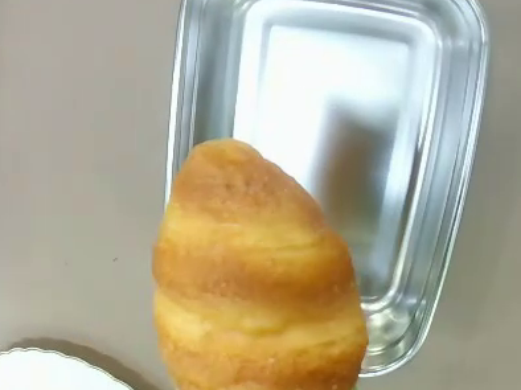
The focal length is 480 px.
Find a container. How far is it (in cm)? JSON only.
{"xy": [349, 74], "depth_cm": 22.6}
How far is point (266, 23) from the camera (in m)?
0.224
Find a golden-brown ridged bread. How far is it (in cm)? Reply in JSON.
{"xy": [258, 312], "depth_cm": 9.5}
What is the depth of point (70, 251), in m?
0.303
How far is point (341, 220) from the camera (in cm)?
25.3
